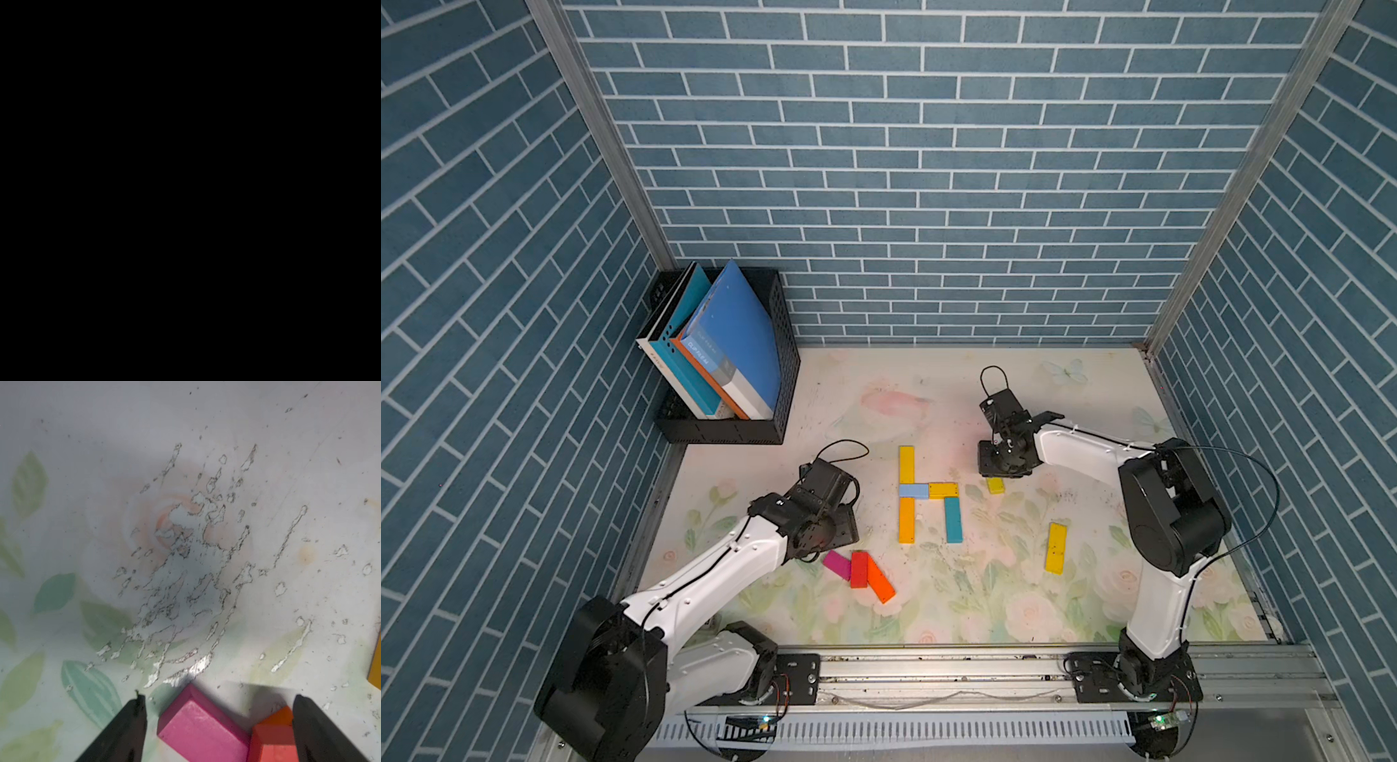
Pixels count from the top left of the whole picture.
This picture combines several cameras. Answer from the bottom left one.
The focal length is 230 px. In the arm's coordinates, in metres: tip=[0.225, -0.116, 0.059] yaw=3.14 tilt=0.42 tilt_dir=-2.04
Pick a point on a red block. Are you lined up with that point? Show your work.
Red block: at (271, 742)
Going straight down, the gripper lands at: (205, 649)
Error right in the picture ≈ 0.034 m
Error up in the picture ≈ -0.044 m
Picture right, in the arm's axes = (cos(yaw), sin(yaw)) = (cos(3.14), sin(3.14)) = (-1.000, 0.002)
Picture up, in the arm's axes = (-sin(yaw), cos(yaw)) = (-0.002, -1.000)
Move = error right × picture right + error up × picture up = 0.034 × (-1.000, 0.002) + (-0.044) × (-0.002, -1.000) = (-0.034, 0.044) m
Goal = tip + move = (0.225, -0.116) + (-0.034, 0.044) = (0.191, -0.072) m
Distance to move = √((-0.034)² + 0.044²) = 0.056 m
Lined up (within 0.02 m)? 0.056 ≥ 0.02, so no
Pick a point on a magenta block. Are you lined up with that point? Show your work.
Magenta block: at (199, 729)
Going straight down, the gripper lands at: (205, 649)
Error right in the picture ≈ -0.006 m
Error up in the picture ≈ -0.039 m
Picture right, in the arm's axes = (cos(yaw), sin(yaw)) = (cos(3.14), sin(3.14)) = (-1.000, 0.002)
Picture up, in the arm's axes = (-sin(yaw), cos(yaw)) = (-0.002, -1.000)
Move = error right × picture right + error up × picture up = -0.006 × (-1.000, 0.002) + (-0.039) × (-0.002, -1.000) = (0.006, 0.039) m
Goal = tip + move = (0.225, -0.116) + (0.006, 0.039) = (0.231, -0.077) m
Distance to move = √(0.006² + 0.039²) = 0.039 m
Lined up (within 0.02 m)? 0.039 ≥ 0.02, so no
